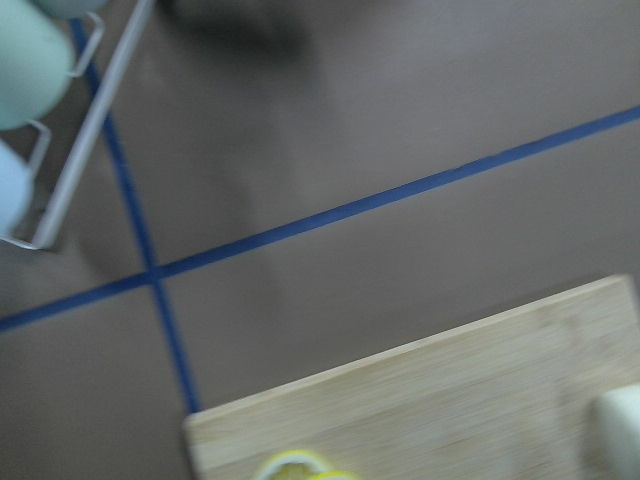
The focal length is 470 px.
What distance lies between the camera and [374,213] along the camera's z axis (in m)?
0.35

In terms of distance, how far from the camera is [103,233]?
341 millimetres

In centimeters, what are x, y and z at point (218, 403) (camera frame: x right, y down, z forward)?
(-7.4, 11.7, 33.8)

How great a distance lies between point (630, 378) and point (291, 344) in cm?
24.3

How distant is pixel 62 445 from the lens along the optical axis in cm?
33.3

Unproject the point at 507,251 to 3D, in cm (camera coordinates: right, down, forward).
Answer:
(14.0, 0.7, 34.9)

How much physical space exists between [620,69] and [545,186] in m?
0.11

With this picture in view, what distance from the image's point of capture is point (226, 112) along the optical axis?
0.35 meters

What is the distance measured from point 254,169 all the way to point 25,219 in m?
0.17

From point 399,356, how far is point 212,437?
0.465ft

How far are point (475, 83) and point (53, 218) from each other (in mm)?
329

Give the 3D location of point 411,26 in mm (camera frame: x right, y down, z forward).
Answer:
(69, -165, 354)

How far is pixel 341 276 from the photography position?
345mm

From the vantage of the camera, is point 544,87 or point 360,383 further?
point 544,87

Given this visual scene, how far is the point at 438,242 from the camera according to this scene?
13.71 inches

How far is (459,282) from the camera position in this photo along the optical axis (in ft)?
1.14

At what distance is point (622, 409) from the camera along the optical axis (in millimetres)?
309

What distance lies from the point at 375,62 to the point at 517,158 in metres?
0.13

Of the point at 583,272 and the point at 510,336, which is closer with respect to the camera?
the point at 510,336

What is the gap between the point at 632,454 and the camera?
296mm
